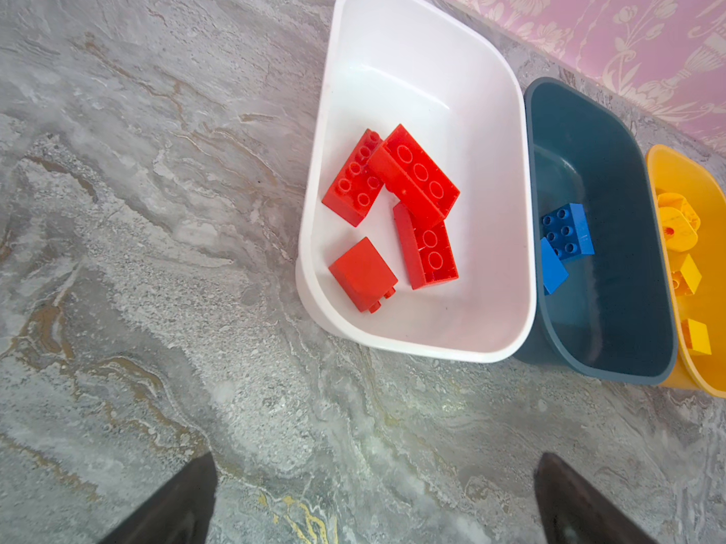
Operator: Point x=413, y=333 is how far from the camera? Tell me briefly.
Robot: The camera is 260 mm from point x=413, y=333.
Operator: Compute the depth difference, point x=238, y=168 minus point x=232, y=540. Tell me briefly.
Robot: 53 mm farther.
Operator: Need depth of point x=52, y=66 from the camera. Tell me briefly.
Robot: Its depth is about 213 mm.
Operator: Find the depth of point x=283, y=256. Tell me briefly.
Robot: The camera is 239 mm from point x=283, y=256.
